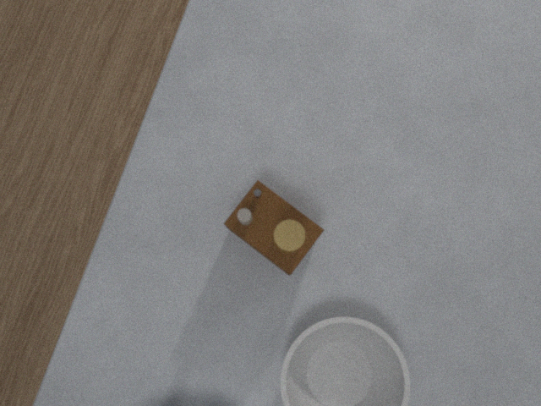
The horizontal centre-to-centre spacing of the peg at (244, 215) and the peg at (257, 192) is 2.1 centimeters.
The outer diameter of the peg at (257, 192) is 0.6 centimeters.
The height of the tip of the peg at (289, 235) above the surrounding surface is 4.1 centimeters.
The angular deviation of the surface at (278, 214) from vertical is 90 deg.
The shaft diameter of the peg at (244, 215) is 1.1 centimeters.
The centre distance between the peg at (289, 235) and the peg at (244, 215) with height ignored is 3.8 centimeters.
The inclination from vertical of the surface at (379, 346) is 30 deg.
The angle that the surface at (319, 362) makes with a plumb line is 90 deg.
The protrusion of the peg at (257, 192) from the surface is 1.3 centimeters.
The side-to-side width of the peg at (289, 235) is 2.3 centimeters.
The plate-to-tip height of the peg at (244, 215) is 2.3 centimeters.
